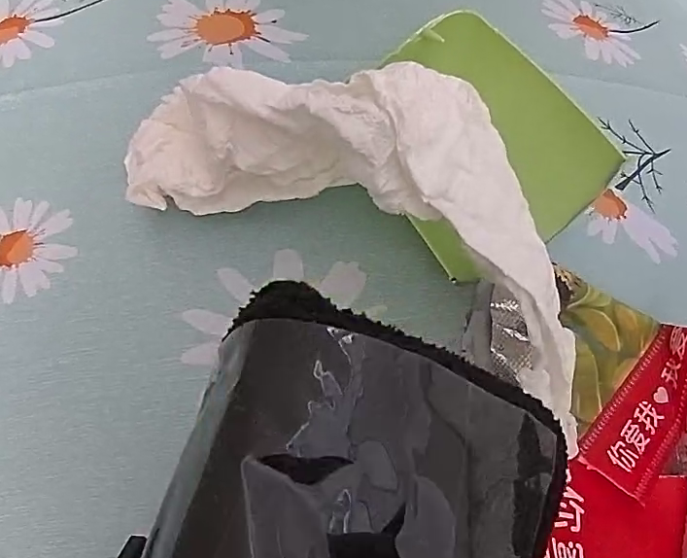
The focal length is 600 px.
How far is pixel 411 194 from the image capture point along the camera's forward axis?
0.162 metres

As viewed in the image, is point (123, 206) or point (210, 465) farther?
point (123, 206)

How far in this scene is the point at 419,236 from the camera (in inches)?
8.31

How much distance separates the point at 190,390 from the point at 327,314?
0.308ft

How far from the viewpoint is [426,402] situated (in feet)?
0.277

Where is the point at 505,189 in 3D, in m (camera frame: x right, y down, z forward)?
(0.044, -0.026, 0.161)

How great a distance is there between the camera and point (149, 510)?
6.02 inches

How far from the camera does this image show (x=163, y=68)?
0.232 metres

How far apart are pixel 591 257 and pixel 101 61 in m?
0.215

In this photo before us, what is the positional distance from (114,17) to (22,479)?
20.5cm

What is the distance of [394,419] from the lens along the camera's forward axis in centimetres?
8.3

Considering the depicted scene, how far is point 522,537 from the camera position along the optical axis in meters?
0.078

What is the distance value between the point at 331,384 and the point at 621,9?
0.359 m

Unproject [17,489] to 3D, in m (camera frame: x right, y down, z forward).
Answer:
(-0.096, 0.058, 0.148)

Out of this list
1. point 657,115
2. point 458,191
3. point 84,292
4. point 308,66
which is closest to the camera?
point 458,191

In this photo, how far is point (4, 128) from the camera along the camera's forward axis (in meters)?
0.207

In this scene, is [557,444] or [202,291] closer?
[557,444]

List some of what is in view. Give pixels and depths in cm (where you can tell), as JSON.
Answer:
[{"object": "green card", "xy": [513, 115], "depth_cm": 19.9}, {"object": "crumpled white tissue", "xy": [347, 152], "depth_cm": 16.1}, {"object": "glossy film band", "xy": [358, 523]}]
